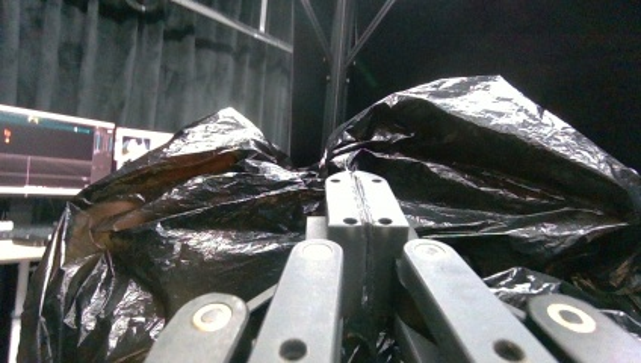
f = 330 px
Okay, point <47, 97> versus point <617, 40>: which one's closer to the camera? Reply in plain English.
Checking point <47, 97> against point <617, 40>, the one with less depth is point <617, 40>.

I need to know which of point <555, 89> and point <99, 127> is farther from the camera. Reply in plain English.
Looking at point <555, 89> and point <99, 127>, the one further back is point <99, 127>.

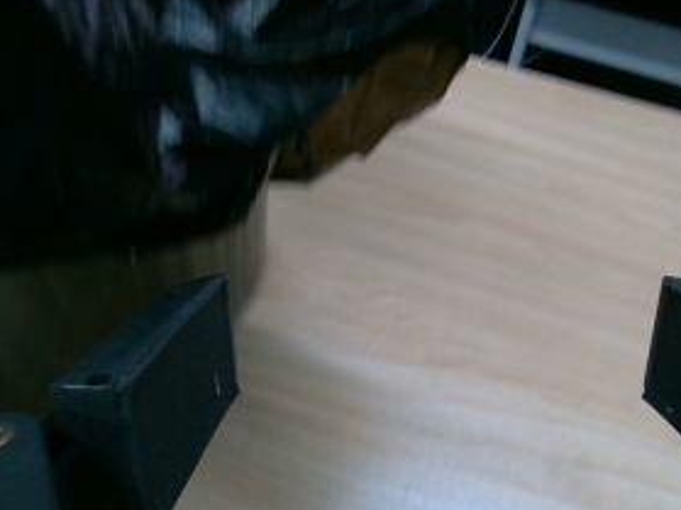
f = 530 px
Okay, point <115, 316> versus point <313, 333>: which one's closer to the camera? Reply in plain English.
Checking point <115, 316> against point <313, 333>, the one with less depth is point <115, 316>.

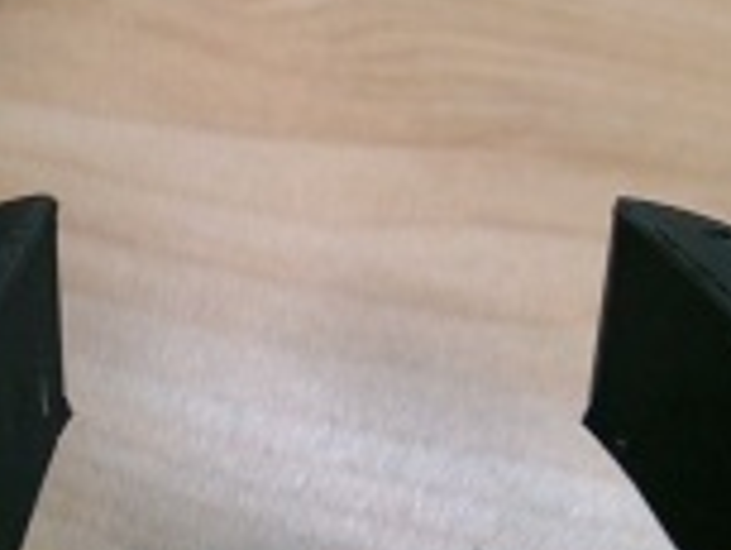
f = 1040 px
Okay, point <355, 341> versus point <45, 11>: which one's closer to the camera? Reply in plain English.
Checking point <355, 341> against point <45, 11>, the one with less depth is point <355, 341>.

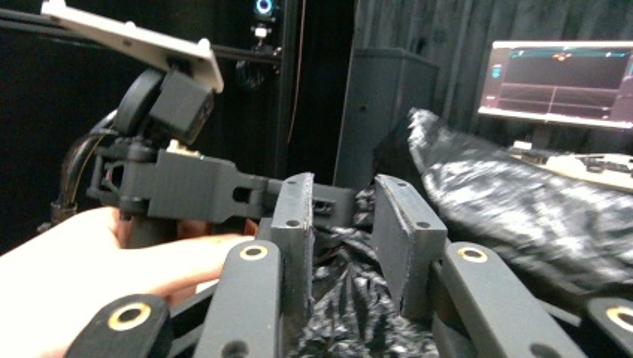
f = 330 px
Okay, point <35, 167> versus point <327, 160>: which one's closer to the camera? Reply in plain English.
Checking point <35, 167> against point <327, 160>, the one with less depth is point <35, 167>.

